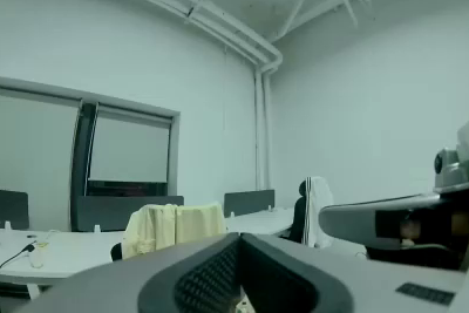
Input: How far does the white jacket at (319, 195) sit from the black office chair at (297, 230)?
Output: 343 millimeters
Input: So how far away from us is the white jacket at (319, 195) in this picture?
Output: 1353 millimeters
